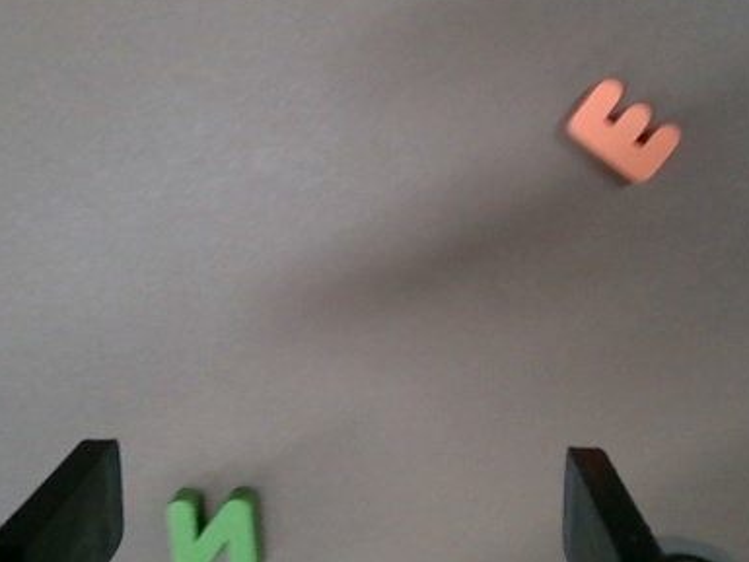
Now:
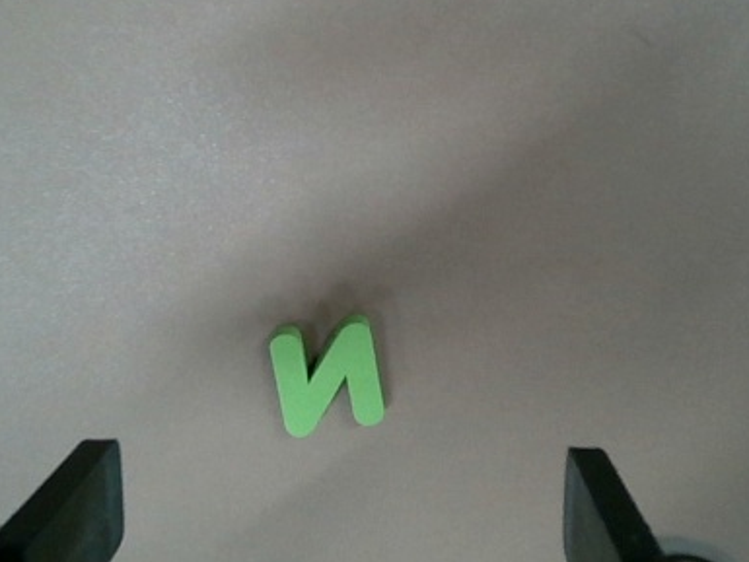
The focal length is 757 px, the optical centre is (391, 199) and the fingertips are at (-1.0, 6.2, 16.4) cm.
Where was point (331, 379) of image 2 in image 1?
[215, 540]
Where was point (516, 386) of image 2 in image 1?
out of view
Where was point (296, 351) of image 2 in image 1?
[189, 514]
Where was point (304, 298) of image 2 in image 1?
[201, 470]
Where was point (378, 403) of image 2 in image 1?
out of view
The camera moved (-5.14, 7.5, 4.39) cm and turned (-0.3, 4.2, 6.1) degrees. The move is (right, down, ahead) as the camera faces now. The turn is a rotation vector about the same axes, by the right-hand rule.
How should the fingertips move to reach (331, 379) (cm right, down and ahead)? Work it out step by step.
In image 1: (215, 540)
Lens distortion: small
Without the rotation = (215, 540) rotated by (0.3, -4.2, -6.1) degrees = (194, 561)
Shift in y = 561 - 379 = 182 px
Pixels from centre = 561 - 199 = 362 px
Depth = (focal length * move down - pixels from centre * move ahead) / shift = (757 * 7.5 - 362 * 4.39) / 182 = (5677.5 - 1589.18) / 182 = 4088.32 / 182 = 22.5 cm
Right of the camera = (x - centre x) * depth / focal length = (331 - 391) * 22.5 / 757 = -1.8 cm
Down from the camera = (y - centre y) * depth / focal length = (379 - 199) * 22.5 / 757 = 5.4 cm
From the fingertips = (right, down, depth) - fingertips = (-1.8, 5.4, 22.5) - (-1.0, 6.2, 16.4) = (-0.8, -0.8, 6.1) cm
Between the fingers? no
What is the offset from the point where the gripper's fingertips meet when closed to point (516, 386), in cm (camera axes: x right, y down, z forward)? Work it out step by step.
In image 1: out of view, so can't triangulate
Estimated depth ≈ 22.9 cm
Right of the camera = (x - centre x) * depth / focal length = (516 - 391) * 22.9 / 757 = 3.8 cm
Down from the camera = (y - centre y) * depth / focal length = (386 - 199) * 22.9 / 757 = 5.7 cm
From the fingertips = (right, down, depth) - fingertips = (3.8, 5.7, 22.9) - (-1.0, 6.2, 16.4) = (4.8, -0.5, 6.5) cm
Between the fingers? no
